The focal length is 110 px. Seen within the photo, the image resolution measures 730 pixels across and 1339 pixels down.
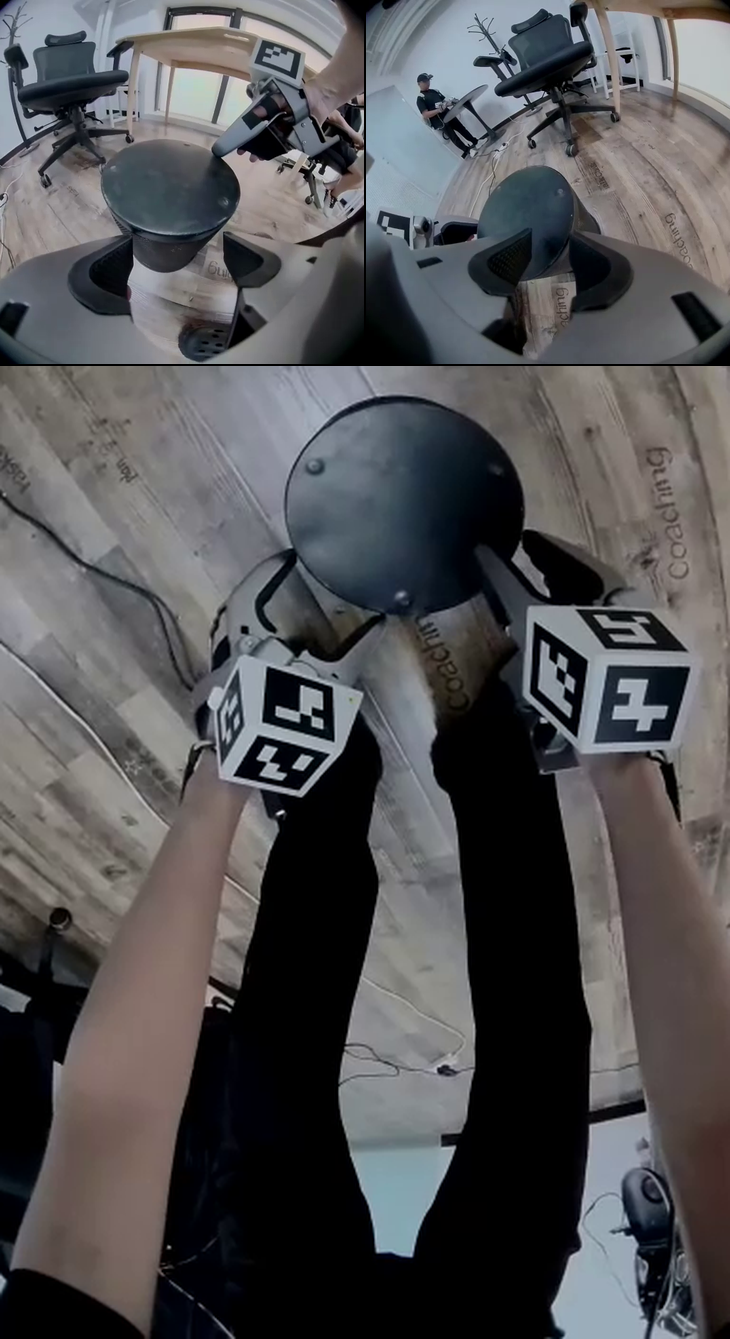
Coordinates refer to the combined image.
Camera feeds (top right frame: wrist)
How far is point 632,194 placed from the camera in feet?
1.04

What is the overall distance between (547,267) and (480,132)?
2490 mm

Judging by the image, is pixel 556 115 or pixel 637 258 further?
pixel 556 115

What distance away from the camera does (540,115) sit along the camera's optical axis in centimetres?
126.1

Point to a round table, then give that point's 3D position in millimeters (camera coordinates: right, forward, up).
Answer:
[468, 97], at (-983, 936, 1014)

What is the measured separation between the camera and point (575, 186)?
0.45m

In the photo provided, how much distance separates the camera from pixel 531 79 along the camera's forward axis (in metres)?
0.34

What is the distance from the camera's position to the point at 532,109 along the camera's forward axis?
1.50 metres

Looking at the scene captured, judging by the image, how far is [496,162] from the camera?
97.4 cm

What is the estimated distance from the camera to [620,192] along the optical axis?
1.141 ft

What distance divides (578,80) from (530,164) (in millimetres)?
1802

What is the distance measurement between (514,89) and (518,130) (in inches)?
36.67

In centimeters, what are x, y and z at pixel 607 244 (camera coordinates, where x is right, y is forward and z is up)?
(3.9, 6.1, -4.2)

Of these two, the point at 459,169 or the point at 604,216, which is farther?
the point at 459,169

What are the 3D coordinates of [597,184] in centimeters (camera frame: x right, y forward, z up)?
(19.9, 41.1, -1.1)

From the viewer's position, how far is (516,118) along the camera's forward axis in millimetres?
1760

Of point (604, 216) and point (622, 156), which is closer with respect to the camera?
point (604, 216)

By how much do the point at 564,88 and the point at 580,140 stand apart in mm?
397
